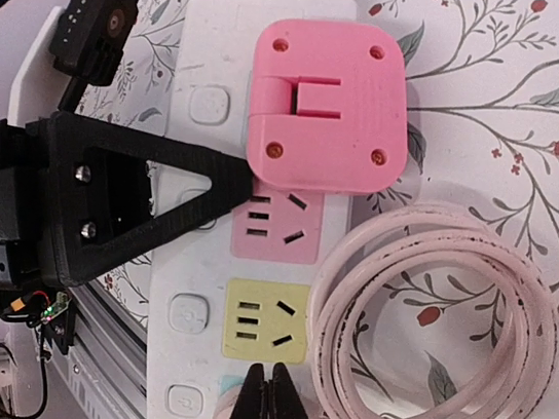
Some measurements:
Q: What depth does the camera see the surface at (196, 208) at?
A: Roughly 0.127m.
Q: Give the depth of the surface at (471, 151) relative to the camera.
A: Somewhere near 0.130m.
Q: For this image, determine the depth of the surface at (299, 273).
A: It's roughly 0.135m from the lens.
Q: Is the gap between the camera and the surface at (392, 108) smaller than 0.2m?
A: Yep.
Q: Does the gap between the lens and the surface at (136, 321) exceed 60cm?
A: Nope.
